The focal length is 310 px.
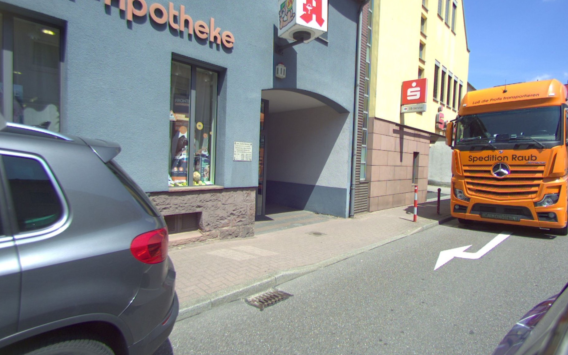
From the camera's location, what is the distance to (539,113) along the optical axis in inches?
344

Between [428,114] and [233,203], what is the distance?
10.6 meters

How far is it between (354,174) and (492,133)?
4365mm

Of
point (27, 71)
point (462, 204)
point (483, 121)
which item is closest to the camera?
point (27, 71)

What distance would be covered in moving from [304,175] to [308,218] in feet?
6.17

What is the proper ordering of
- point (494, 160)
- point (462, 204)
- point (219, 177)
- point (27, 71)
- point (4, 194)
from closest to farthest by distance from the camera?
point (4, 194)
point (27, 71)
point (219, 177)
point (494, 160)
point (462, 204)

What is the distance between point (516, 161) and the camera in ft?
25.0

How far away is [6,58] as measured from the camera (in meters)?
3.54

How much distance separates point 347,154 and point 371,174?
160cm

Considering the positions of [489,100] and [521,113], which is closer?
[489,100]

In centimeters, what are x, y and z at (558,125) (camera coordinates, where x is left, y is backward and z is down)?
(-725, -815, -134)

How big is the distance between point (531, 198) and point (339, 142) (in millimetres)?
4797

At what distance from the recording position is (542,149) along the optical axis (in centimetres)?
728

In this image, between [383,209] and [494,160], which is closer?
[494,160]

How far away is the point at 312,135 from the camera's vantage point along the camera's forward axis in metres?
9.58

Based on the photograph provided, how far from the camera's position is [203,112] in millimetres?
5993

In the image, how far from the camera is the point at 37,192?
4.64ft

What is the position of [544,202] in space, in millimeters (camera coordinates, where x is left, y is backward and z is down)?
(-6138, -7289, 557)

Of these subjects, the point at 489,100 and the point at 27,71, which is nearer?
the point at 27,71

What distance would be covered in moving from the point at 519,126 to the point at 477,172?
260 cm

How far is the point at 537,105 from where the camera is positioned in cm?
755

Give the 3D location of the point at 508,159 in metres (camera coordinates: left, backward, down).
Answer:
(-5.61, -7.71, -0.44)

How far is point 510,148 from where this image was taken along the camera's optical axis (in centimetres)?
770
